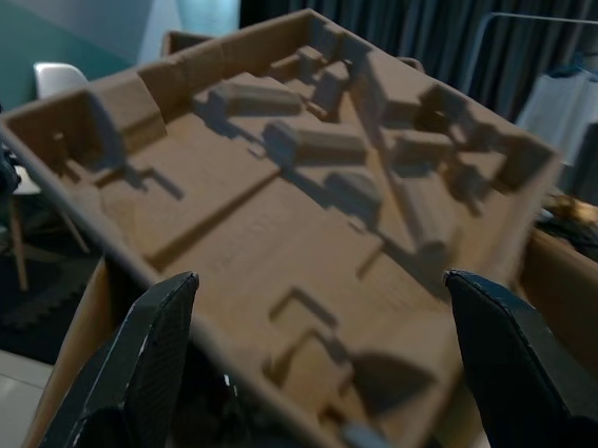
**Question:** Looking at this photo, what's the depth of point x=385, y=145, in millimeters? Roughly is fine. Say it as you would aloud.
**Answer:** Three hundred forty-nine millimetres.

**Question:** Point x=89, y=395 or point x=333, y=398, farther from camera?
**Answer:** Point x=333, y=398.

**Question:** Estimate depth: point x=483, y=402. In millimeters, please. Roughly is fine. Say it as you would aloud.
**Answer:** Eighty-eight millimetres.

